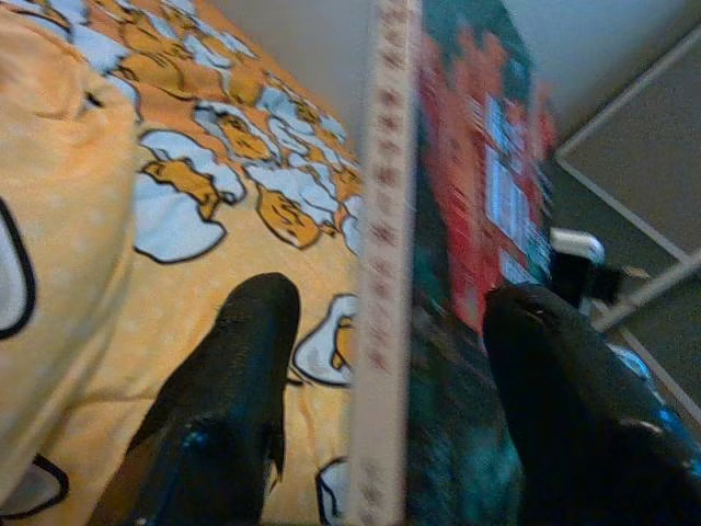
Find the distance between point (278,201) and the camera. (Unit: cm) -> 65.6 cm
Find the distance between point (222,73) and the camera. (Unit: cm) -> 86.4 cm
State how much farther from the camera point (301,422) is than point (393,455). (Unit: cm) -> 34.1 cm
